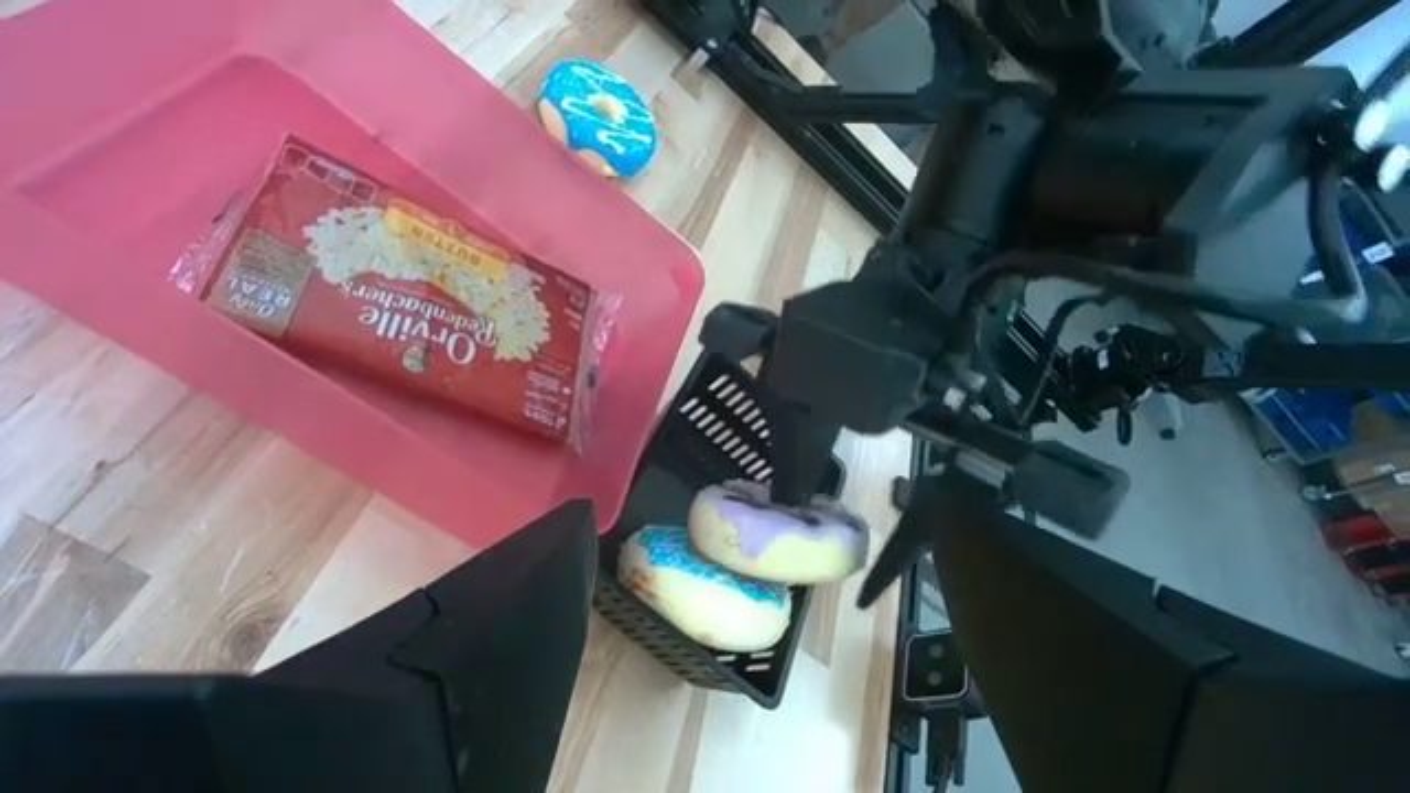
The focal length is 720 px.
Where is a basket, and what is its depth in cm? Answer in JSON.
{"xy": [708, 448], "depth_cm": 41.2}
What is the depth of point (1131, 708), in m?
0.065
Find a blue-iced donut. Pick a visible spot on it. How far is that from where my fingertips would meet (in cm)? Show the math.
Where the fingertips would meet: pixel (775, 528), depth ≈ 11.0 cm
Blue-iced donut: pixel (595, 113), depth ≈ 45.4 cm
Ahead = object depth - fingertip depth = 45.4 - 11.0 = 34.4 cm
Right of the fingertips ≈ -8.3 cm
Down from the fingertips ≈ -20.4 cm
Distance = √(ahead² + right² + down²) = √(34.4² + (-8.3)² + (-20.4)²) = 40.8 cm
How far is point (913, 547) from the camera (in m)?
0.291
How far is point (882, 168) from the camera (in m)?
0.728
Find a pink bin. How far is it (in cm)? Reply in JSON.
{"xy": [159, 89], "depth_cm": 30.2}
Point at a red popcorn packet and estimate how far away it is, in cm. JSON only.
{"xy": [360, 278], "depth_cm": 31.4}
